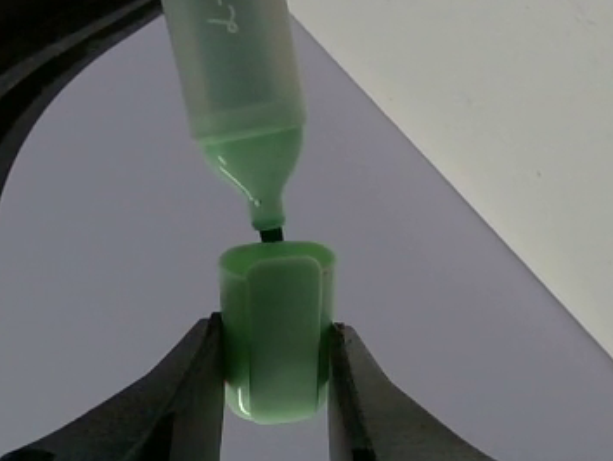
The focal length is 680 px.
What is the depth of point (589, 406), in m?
0.658
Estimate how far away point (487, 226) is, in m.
0.691
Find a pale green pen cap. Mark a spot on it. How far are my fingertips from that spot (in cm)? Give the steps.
Where the fingertips would meet: pixel (280, 339), depth ~ 14.9 cm
Pale green pen cap: pixel (276, 330), depth ~ 13.7 cm
Ahead = object depth - fingertip depth = 13.7 - 14.9 = -1.2 cm
Right of the fingertips ~ 0.0 cm
Down from the fingertips ~ -0.3 cm
Total distance = sqrt(ahead**2 + right**2 + down**2) = sqrt((-1.2)**2 + 0.0**2 + (-0.3)**2) = 1.2 cm
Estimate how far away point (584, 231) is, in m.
0.547
